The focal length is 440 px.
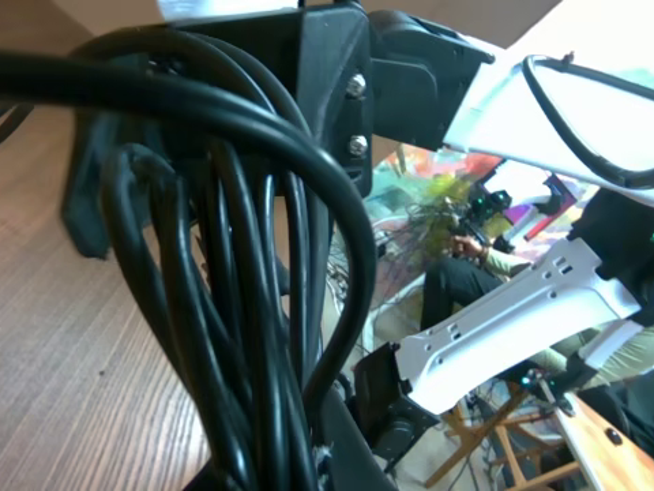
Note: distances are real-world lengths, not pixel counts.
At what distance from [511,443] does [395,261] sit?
1264 mm

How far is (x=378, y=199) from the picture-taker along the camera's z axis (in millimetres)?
2624

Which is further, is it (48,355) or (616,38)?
(616,38)

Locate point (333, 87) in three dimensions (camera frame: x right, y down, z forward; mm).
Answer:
(2, -44, 125)

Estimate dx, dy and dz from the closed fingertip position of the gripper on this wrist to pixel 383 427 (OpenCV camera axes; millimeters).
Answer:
(61, 138, 327)

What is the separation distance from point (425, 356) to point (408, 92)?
267 millimetres

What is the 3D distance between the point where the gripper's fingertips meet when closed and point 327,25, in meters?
0.104

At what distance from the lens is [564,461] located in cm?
244.8

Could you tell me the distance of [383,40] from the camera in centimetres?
22.0

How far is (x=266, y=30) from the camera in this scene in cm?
13.5

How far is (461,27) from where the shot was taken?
0.759 meters

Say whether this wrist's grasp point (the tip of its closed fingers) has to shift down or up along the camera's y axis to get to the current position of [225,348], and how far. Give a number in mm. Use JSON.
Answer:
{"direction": "up", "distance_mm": 18}

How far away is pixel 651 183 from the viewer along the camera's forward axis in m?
0.275

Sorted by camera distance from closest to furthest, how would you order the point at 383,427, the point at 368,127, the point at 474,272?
the point at 368,127
the point at 383,427
the point at 474,272

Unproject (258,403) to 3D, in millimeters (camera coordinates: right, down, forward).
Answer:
(-10, 24, 66)

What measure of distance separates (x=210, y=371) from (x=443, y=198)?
2.625 meters

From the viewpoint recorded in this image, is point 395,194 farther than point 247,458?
Yes

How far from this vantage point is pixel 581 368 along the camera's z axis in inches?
60.36

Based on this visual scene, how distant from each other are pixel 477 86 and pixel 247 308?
216 millimetres

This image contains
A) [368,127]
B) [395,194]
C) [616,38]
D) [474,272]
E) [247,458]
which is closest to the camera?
[247,458]

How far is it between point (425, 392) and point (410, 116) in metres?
0.273

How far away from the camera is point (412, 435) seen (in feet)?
1.391

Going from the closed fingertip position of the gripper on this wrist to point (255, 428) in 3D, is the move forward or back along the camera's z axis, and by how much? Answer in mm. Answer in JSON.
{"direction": "back", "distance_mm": 28}

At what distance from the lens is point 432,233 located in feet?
8.522

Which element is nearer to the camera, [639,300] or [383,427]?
[639,300]

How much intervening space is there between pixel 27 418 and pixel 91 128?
0.297 meters

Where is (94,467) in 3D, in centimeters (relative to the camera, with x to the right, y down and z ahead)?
(-17.8, 16.9, 32.3)
